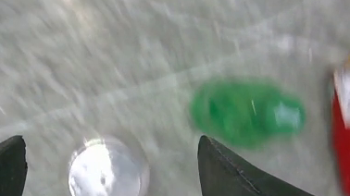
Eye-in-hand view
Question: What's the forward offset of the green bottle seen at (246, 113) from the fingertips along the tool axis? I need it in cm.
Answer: Estimated 16.2 cm.

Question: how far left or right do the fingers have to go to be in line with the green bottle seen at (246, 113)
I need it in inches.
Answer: Just about 5.4 in to the right.

